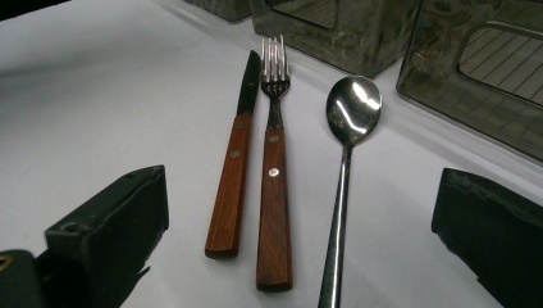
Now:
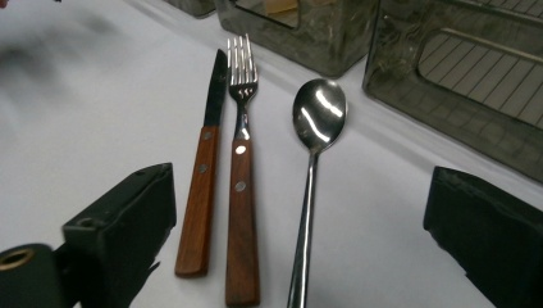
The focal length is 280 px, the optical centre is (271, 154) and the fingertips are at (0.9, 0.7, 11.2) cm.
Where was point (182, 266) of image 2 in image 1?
[213, 244]
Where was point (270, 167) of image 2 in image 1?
[303, 158]
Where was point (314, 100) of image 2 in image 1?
[349, 93]
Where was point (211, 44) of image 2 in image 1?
[245, 46]
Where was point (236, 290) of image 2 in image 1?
[268, 271]
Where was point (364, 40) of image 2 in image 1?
[399, 43]
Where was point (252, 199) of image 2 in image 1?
[285, 186]
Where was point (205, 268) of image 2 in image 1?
[236, 249]
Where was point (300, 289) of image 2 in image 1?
[333, 277]
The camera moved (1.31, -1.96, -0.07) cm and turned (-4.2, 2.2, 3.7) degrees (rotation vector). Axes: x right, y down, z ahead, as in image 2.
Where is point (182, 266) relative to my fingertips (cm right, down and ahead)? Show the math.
Same point in image 1: (213, 244)
Lens distortion: small
Corrected for the turn = (213, 244) rotated by (4.2, -2.2, -3.7) degrees = (208, 226)
Disparity in y = 226 - 266 = -40 px
Pixels from centre = 226 - 154 = 72 px
Depth = (focal length * move down - pixels from centre * move ahead) / disparity = (280 * (-1.96) - 72 * (-0.07)) / (-40) = (-548.8 - (-5.04)) / (-40) = -543.76 / (-40) = 13.6 cm
Right of the camera = (x - centre x) * depth / focal length = (182 - 271) * 13.6 / 280 = -4.3 cm
Down from the camera = (y - centre y) * depth / focal length = (266 - 154) * 13.6 / 280 = 5.4 cm
Offset = (right, down, depth) - fingertips = (-4.3, 5.4, 13.6) - (0.9, 0.7, 11.2) = (-5.2, 4.7, 2.4) cm
Between the fingers? no
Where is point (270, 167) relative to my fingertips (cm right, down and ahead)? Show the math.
Same point in image 1: (303, 158)
Lens distortion: small
Corrected for the turn = (303, 158) rotated by (4.2, -2.2, -3.7) degrees = (292, 136)
Disparity in y = 136 - 167 = -31 px
Pixels from centre = 136 - 154 = -18 px
Depth = (focal length * move down - pixels from centre * move ahead) / disparity = (280 * (-1.96) - (-18) * (-0.07)) / (-31) = (-548.8 - 1.26) / (-31) = -550.06 / (-31) = 17.7 cm
Right of the camera = (x - centre x) * depth / focal length = (270 - 271) * 17.7 / 280 = -0.1 cm
Down from the camera = (y - centre y) * depth / focal length = (167 - 154) * 17.7 / 280 = 0.8 cm
Offset = (right, down, depth) - fingertips = (-0.1, 0.8, 17.7) - (0.9, 0.7, 11.2) = (-1.0, 0.1, 6.5) cm
Between the fingers? no
